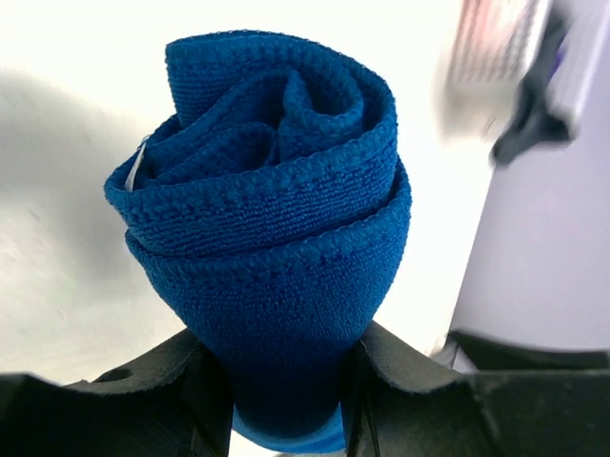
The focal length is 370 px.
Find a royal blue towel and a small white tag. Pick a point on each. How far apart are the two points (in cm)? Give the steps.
Royal blue towel: pixel (265, 209), depth: about 6.4 cm
Small white tag: pixel (130, 180), depth: about 7.4 cm
Offset in the image plane: about 2.9 cm
Depth offset = 7.4 - 6.4 = 1.0 cm
Total distance = sqrt(offset in the image plane^2 + depth offset^2) = sqrt(2.9^2 + 1.0^2) = 3.1 cm
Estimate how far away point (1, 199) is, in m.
0.189
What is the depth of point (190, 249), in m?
0.067
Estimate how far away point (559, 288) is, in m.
0.700
